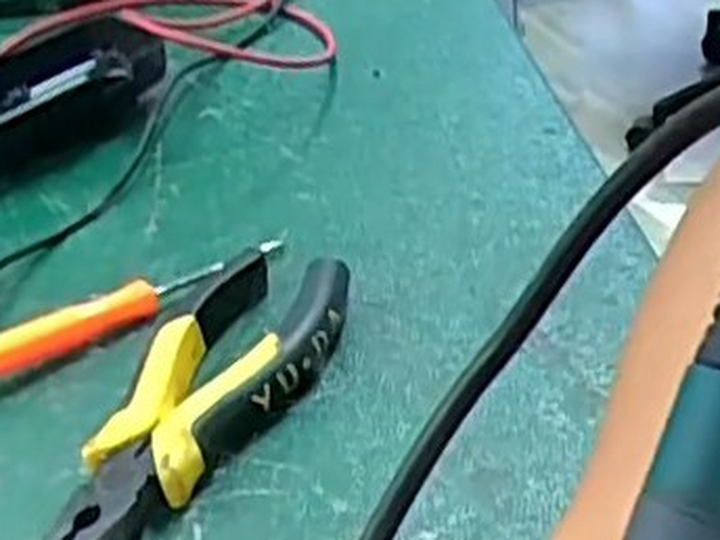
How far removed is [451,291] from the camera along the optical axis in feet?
1.280

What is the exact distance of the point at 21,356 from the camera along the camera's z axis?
37.0 cm

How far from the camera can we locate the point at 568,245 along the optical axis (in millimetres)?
199

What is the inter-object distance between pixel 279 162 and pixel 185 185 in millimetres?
37

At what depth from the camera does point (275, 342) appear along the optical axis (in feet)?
1.169

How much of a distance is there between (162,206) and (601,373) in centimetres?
18.2

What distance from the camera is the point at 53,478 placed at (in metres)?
0.343

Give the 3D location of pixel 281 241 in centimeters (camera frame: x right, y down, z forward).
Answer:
(-2.7, -1.0, 42.1)

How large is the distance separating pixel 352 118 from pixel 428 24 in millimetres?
87

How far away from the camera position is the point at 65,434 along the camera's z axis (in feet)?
1.177

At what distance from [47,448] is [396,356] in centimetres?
10.4

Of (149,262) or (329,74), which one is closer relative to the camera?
(149,262)

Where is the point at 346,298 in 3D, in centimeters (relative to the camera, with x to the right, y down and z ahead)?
(-0.4, 0.9, 38.4)

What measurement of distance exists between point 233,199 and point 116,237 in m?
0.046

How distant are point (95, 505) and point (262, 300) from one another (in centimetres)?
10.6

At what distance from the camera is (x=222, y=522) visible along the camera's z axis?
1.057ft

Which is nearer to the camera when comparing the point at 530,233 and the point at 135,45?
the point at 530,233

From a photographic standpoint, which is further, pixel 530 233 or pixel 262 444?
pixel 530 233

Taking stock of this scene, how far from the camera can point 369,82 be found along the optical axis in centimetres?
51.6

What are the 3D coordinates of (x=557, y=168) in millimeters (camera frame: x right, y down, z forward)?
(72, -37, 441)

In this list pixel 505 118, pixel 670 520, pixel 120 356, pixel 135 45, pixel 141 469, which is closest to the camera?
pixel 670 520

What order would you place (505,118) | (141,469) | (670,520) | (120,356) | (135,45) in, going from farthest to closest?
1. (135,45)
2. (505,118)
3. (120,356)
4. (141,469)
5. (670,520)

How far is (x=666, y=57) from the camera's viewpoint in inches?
82.78
